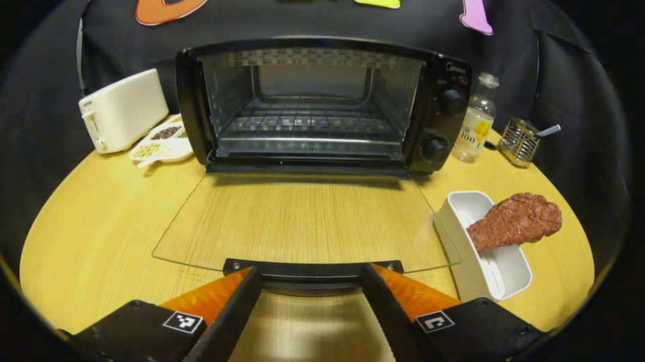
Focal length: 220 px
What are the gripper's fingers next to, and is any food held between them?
The fingers are at the black handle of the open oven door, and no food is held between them.

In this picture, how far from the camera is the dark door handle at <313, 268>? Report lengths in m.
0.151 m

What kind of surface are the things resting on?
They are on a light wood-coloured tabletop.

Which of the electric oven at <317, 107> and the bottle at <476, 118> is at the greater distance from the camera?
the electric oven

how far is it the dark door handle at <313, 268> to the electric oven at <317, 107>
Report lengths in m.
0.325 m

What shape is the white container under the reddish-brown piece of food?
A long rectangle with rounded corners

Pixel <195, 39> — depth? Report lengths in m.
0.376 m

